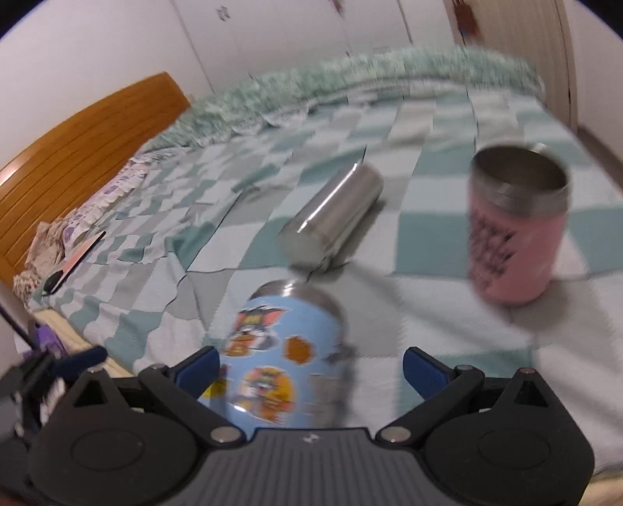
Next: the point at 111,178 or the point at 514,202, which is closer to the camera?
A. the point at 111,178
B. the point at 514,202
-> B
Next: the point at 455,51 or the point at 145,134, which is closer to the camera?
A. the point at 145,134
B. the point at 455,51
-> B
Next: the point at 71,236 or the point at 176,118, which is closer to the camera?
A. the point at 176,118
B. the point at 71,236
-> B
